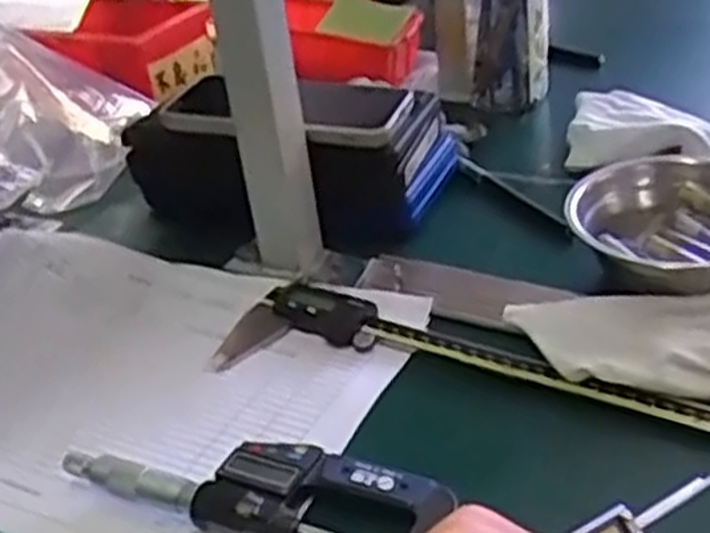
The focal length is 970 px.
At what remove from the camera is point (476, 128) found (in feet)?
2.426

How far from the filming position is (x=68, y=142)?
2.484ft

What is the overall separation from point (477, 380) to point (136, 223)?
1.028 ft

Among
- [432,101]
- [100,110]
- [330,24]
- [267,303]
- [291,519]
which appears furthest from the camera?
[330,24]

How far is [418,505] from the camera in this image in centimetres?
42.9

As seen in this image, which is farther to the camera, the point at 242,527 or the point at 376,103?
the point at 376,103

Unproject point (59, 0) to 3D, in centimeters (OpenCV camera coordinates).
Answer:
(-34.4, -31.0, 118.2)

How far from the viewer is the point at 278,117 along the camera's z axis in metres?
0.559

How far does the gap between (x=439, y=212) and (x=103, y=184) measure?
0.255m

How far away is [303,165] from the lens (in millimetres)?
590

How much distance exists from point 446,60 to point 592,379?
40.2cm

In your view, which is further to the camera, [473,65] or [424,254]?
[473,65]

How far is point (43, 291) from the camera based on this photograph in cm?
61.3

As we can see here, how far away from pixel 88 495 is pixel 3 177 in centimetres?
27.2

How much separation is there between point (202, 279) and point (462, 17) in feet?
1.010

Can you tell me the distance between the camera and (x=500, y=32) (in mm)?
778

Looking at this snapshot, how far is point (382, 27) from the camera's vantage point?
0.853 meters

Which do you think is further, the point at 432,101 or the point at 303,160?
the point at 432,101

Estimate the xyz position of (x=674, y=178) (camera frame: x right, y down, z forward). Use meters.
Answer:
(0.197, -0.054, 0.586)

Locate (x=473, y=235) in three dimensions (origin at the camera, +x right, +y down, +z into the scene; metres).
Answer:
(0.077, -0.020, 0.626)

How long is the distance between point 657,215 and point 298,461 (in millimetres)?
285

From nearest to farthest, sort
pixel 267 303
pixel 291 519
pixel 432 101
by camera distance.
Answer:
pixel 291 519
pixel 267 303
pixel 432 101

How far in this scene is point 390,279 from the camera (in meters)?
0.590
